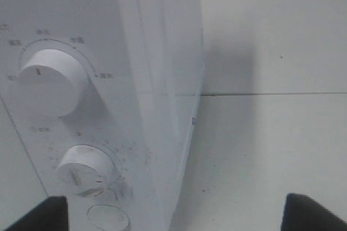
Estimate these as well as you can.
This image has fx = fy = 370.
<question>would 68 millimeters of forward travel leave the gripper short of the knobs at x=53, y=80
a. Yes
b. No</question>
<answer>a. Yes</answer>
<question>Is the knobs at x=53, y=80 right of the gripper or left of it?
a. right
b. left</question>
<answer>b. left</answer>
